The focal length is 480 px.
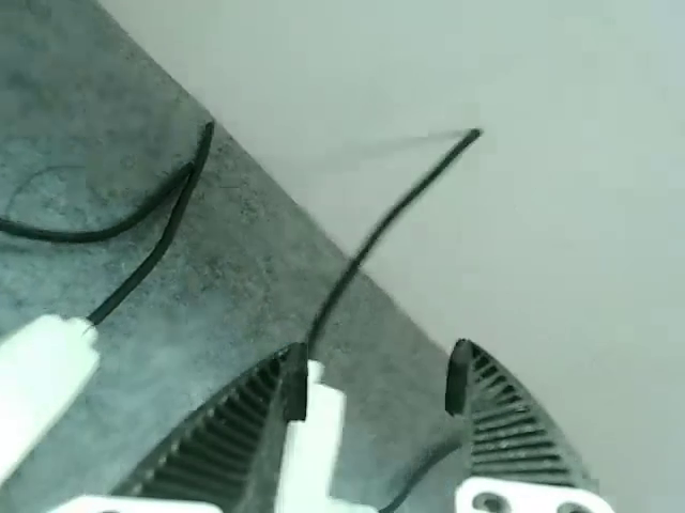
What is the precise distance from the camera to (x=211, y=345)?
8.52 inches

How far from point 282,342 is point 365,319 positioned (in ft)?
0.255

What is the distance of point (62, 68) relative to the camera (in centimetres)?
23.2

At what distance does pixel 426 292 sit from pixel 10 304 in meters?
0.221

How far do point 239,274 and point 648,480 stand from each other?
333 mm

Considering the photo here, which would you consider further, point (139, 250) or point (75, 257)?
point (139, 250)

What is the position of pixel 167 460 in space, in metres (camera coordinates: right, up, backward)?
(-0.031, -0.034, -0.081)

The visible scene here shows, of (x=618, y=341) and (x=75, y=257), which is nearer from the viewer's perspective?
(x=75, y=257)

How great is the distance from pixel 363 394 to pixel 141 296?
5.36 inches

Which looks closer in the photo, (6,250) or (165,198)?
(6,250)

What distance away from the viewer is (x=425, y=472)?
0.933ft

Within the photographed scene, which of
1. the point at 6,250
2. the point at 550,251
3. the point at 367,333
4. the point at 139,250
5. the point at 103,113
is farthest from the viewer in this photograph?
the point at 367,333

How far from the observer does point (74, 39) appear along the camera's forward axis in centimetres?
24.0

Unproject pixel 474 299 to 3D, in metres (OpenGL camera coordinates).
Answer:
(0.076, -0.027, -0.304)

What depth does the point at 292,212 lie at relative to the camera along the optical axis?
29.2cm

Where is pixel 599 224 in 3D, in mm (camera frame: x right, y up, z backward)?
(128, 17, -252)

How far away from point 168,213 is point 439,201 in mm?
143

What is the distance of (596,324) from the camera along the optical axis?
0.286 m

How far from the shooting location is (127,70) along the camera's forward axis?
0.260m

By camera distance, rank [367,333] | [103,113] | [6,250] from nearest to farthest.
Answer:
[6,250] → [103,113] → [367,333]

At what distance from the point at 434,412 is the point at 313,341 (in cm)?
10.9

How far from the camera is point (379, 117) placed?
0.825ft

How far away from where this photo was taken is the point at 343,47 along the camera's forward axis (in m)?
0.235
